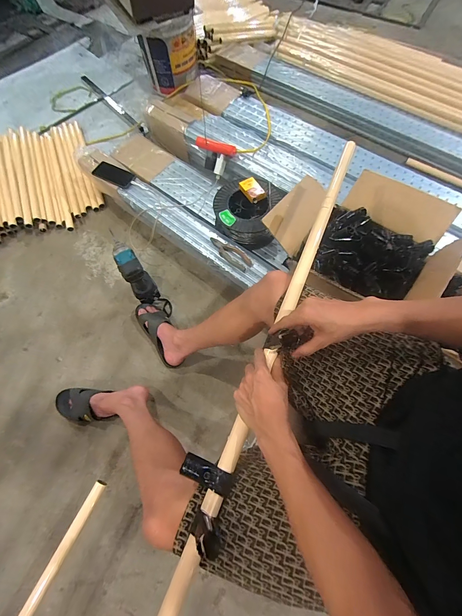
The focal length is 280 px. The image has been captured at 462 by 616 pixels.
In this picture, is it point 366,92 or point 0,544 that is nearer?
point 0,544

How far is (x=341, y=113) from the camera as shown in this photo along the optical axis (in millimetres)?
1303

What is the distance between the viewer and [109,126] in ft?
4.59

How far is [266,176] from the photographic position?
104.8 centimetres

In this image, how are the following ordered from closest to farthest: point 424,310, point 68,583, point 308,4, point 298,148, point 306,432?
point 424,310
point 306,432
point 68,583
point 298,148
point 308,4

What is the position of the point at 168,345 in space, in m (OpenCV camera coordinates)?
(-0.197, 0.118, 0.878)

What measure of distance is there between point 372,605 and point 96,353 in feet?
3.06

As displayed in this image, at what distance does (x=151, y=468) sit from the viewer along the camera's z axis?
54.5 cm

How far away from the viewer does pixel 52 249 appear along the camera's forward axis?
112.6cm

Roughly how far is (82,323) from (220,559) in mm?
862

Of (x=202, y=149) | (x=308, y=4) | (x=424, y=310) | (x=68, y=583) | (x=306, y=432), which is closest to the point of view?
(x=424, y=310)

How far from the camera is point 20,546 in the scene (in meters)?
0.75

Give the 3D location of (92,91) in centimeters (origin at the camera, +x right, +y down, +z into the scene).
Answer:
(-72.6, -113.6, 146.8)

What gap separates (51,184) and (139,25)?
75.2 cm

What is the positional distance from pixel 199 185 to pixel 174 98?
565 millimetres

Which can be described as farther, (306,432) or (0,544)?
(0,544)

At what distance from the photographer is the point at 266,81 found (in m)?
1.41

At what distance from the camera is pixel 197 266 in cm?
107.8

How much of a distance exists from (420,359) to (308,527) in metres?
0.29

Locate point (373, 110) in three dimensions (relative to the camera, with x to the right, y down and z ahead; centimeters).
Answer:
(64.6, -89.4, 126.4)

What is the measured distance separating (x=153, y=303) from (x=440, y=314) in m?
0.82

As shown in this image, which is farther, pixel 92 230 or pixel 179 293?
pixel 92 230

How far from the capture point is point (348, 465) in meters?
0.39
